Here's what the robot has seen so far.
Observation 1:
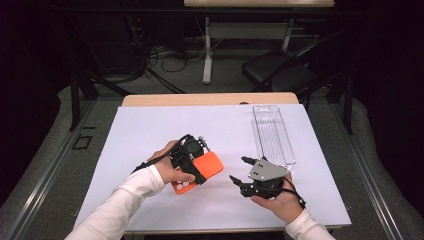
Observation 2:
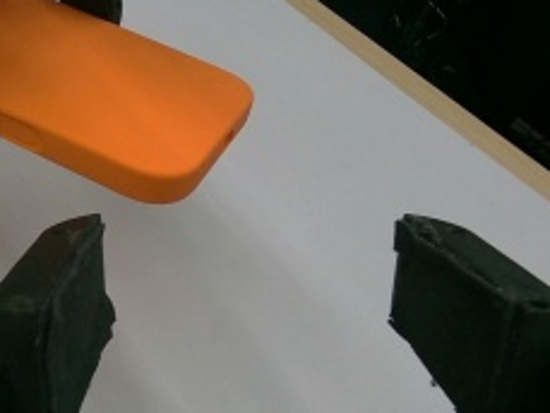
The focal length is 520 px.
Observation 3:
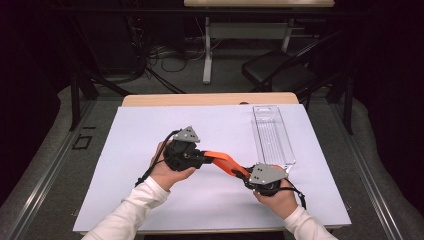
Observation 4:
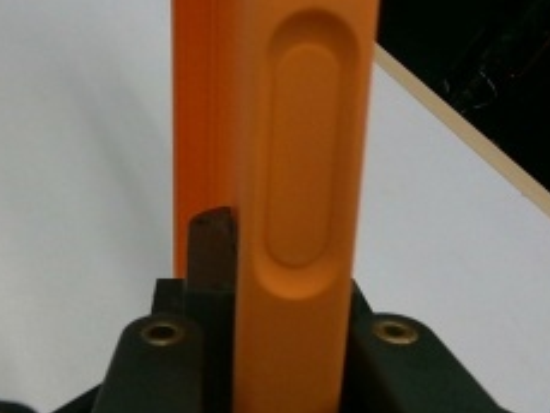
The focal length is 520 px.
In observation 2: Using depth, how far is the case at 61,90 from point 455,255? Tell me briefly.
Roughly 11.5 cm in a straight line.
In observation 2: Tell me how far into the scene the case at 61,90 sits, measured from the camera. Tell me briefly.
Roughly 14.5 cm.
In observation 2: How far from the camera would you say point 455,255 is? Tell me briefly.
Approximately 8.7 cm.
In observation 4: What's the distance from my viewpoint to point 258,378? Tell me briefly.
6.3 cm, roughly.
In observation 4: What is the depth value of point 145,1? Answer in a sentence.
The depth is 41.0 cm.
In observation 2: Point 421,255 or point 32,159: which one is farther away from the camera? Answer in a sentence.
Point 32,159 is farther.
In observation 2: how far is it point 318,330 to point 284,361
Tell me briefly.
Around 2.8 cm, point to point.
